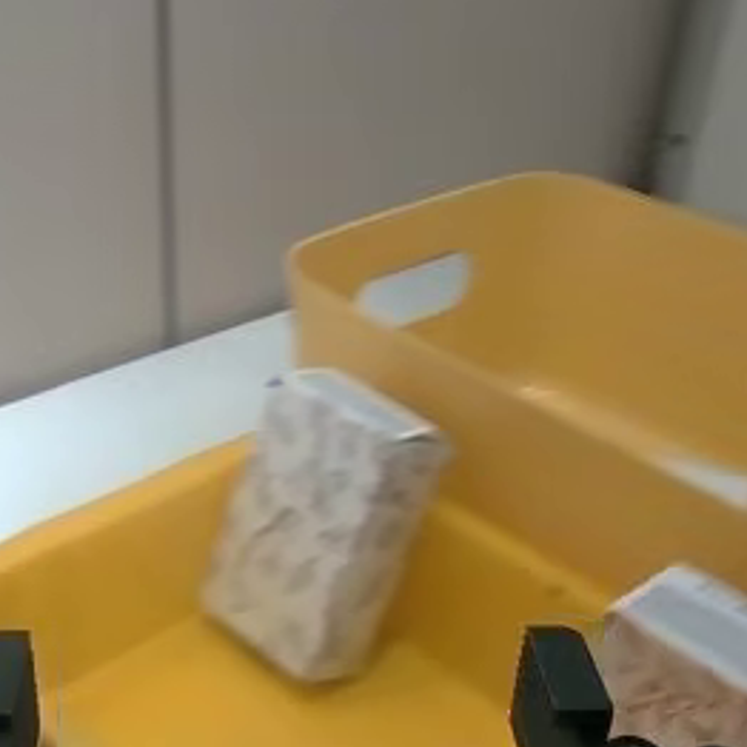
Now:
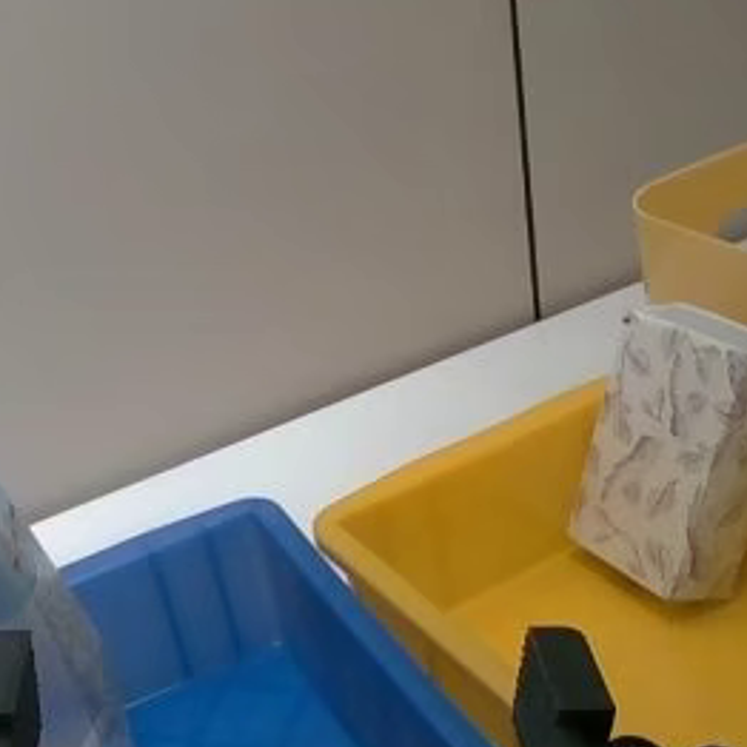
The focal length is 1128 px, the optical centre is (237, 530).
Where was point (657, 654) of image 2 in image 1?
[290, 733]
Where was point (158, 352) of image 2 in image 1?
out of view
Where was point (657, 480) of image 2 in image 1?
[296, 555]
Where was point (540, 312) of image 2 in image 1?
[171, 337]
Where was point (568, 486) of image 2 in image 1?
[202, 550]
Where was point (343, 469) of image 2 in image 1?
out of view
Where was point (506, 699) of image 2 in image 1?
out of view
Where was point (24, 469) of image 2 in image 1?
out of view
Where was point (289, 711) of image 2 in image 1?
out of view
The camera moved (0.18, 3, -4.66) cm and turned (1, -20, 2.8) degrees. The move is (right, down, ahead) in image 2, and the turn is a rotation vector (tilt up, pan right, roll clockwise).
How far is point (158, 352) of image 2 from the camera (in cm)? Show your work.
In image 1: out of view, so can't triangulate
Depth by eye ~ 54.5 cm
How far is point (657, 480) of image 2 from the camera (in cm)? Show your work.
In image 1: (296, 555)
Lens distortion: small
With the camera's turn undone = (296, 555) rotated by (-1, 20, -2.8) degrees = (717, 564)
Disparity in y = 564 - 480 = 84 px
Pixels from centre = 564 - 530 = 34 px
Depth = (focal length * move down - pixels from centre * move ahead) / disparity = (1128 * 3 - 34 * (-4.66)) / 84 = (3384 - (-158.44)) / 84 = 3542.44 / 84 = 42.2 cm
